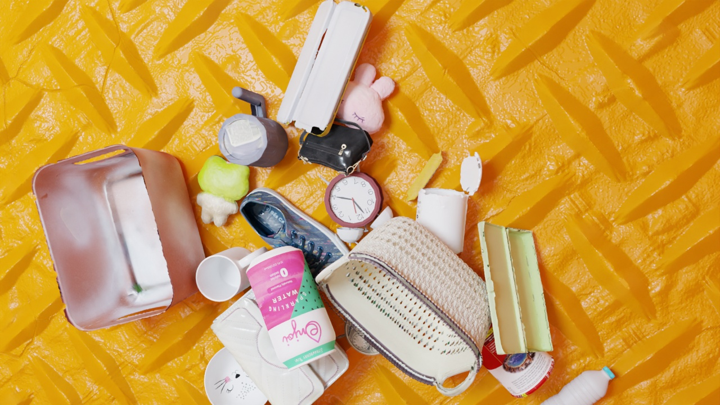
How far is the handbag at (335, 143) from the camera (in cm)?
81.2
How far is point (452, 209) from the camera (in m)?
0.759
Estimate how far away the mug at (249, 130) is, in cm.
82.2
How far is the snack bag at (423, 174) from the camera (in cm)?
83.0
